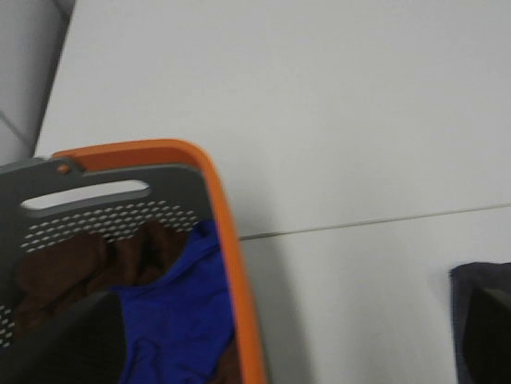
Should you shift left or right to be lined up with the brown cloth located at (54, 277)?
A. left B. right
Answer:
A. left
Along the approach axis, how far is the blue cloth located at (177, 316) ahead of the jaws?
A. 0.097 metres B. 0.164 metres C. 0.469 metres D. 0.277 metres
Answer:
D. 0.277 metres
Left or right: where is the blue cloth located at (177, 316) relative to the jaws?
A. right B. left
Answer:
B. left
